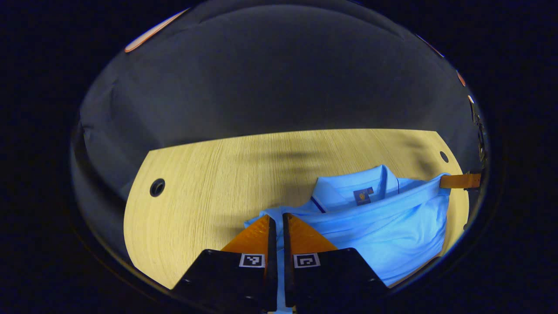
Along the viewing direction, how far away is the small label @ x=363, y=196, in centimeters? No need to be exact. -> Roughly 20 centimeters.
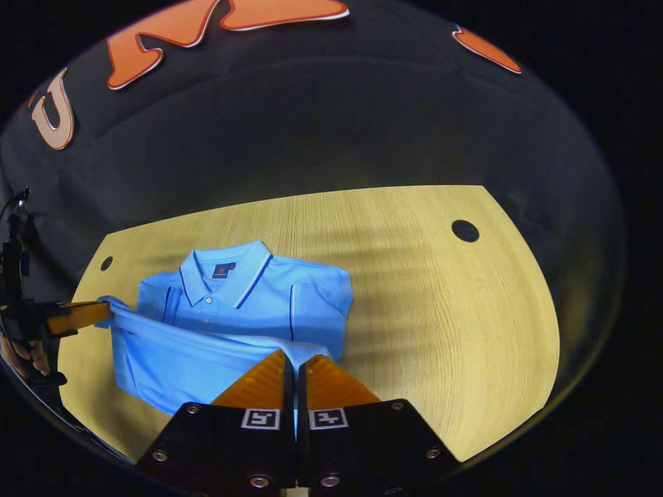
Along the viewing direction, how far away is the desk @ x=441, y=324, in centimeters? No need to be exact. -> Roughly 23 centimeters.
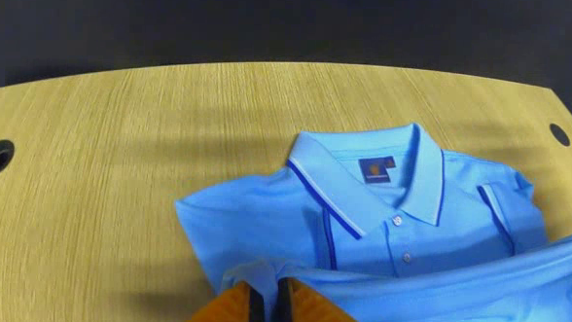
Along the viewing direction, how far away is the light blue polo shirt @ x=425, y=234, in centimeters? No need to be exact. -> Roughly 26 centimeters.
